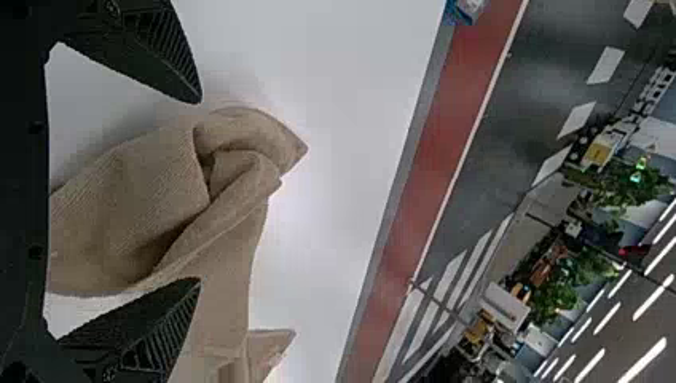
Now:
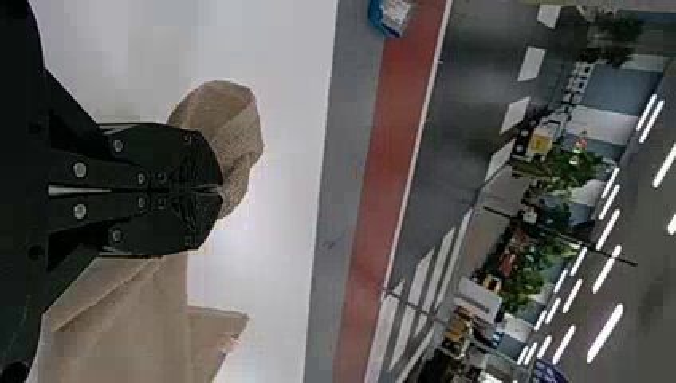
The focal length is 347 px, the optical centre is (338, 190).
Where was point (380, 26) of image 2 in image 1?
[455, 10]
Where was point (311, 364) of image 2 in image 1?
hidden
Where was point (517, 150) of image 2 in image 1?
[571, 158]
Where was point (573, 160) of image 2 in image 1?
[634, 176]
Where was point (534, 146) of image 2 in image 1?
[592, 155]
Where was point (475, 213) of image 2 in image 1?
[516, 218]
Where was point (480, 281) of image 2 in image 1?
[509, 288]
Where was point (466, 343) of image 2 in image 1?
[484, 347]
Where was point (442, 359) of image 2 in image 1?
[457, 359]
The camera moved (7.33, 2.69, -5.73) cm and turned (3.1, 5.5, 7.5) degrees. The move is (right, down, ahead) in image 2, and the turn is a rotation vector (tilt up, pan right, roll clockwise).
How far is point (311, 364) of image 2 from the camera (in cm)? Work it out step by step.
In image 1: hidden, so can't triangulate
Estimated depth ~ 301.9 cm
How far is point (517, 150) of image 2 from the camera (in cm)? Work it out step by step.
In image 1: (571, 158)
Lens distortion: small
Corrected for the turn = (571, 158) rotated by (-3.1, -5.5, -7.5) degrees = (520, 152)
Disparity in x = 520 - 517 = 3 px, too small to triangulate
Estimated depth ~ 808.1 cm
